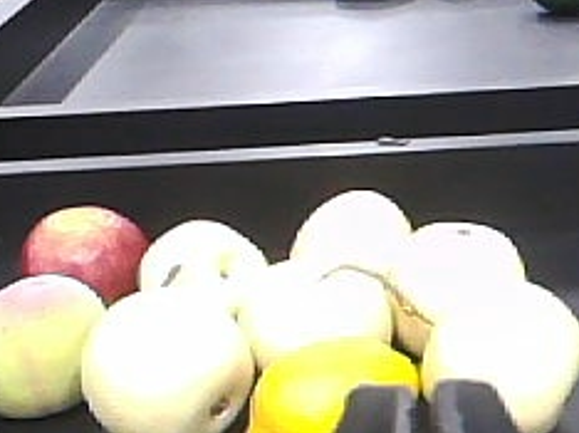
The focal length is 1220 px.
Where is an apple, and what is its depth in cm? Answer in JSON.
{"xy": [167, 362], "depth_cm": 60.5}
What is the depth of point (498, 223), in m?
0.851
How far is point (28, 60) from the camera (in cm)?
126.4
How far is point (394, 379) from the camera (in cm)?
60.0
